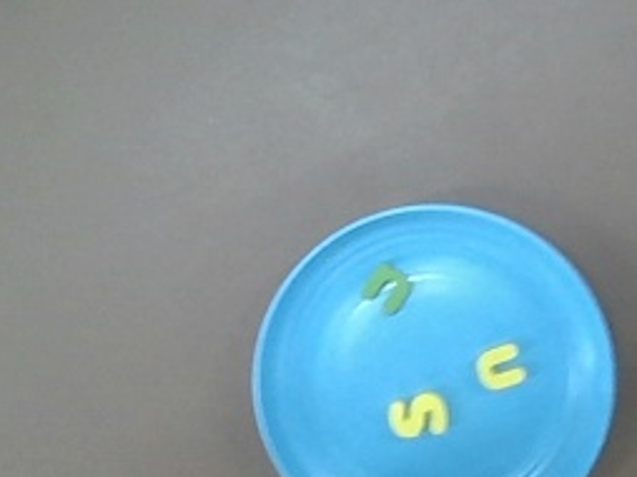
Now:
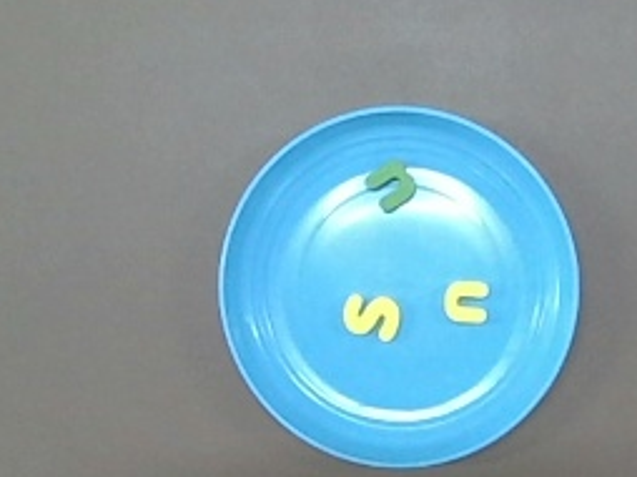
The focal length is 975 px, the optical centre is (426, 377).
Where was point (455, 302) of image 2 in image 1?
[490, 372]
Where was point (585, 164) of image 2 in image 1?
[560, 191]
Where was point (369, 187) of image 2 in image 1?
[368, 296]
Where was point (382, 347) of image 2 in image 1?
[438, 439]
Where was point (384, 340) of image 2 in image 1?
[438, 432]
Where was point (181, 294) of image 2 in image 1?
[235, 462]
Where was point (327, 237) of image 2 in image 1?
[346, 358]
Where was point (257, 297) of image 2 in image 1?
[305, 440]
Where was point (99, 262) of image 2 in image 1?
[148, 463]
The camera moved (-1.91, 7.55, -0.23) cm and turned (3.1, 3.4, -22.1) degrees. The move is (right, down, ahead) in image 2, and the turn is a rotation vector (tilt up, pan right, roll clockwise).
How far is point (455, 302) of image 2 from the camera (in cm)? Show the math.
In image 1: (490, 372)
Lens distortion: small
Corrected for the turn = (490, 372) rotated by (-3.1, -3.4, 22.1) degrees = (421, 437)
Disparity in y = 437 - 302 = 135 px
Pixels from centre = 437 - 377 = 60 px
Depth = (focal length * move down - pixels from centre * move ahead) / disparity = (975 * 7.55 - 60 * (-0.23)) / 135 = (7361.25 - (-13.8)) / 135 = 7375.05 / 135 = 54.6 cm
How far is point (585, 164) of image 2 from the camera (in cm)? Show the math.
In image 1: (560, 191)
Lens distortion: small
Corrected for the turn = (560, 191) rotated by (-3.1, -3.4, 22.1) degrees = (551, 297)
Disparity in y = 297 - 164 = 133 px
Pixels from centre = 297 - 377 = -80 px
Depth = (focal length * move down - pixels from centre * move ahead) / disparity = (975 * 7.55 - (-80) * (-0.23)) / 133 = (7361.25 - 18.4) / 133 = 7342.85 / 133 = 55.2 cm
